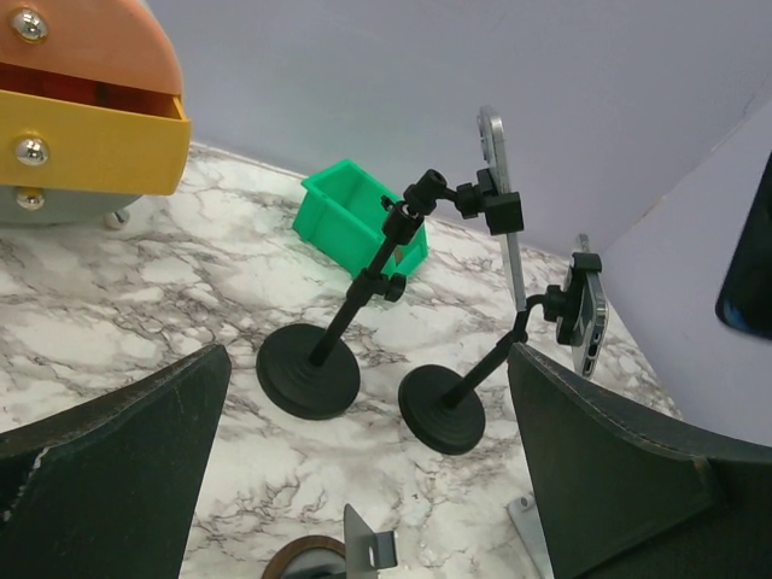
Please estimate the fingertips' distance from the phone located at [489, 121]. Reply in plain English. Something like 21.3 cm.
Still short of the low round stand located at [315, 392] after the jaws advance 11 cm straight ahead? (Y/N) Y
In the left-right direction, how far is the low round stand located at [315, 392] from the fingers? Reply in plain English. Just about 6.8 cm left.
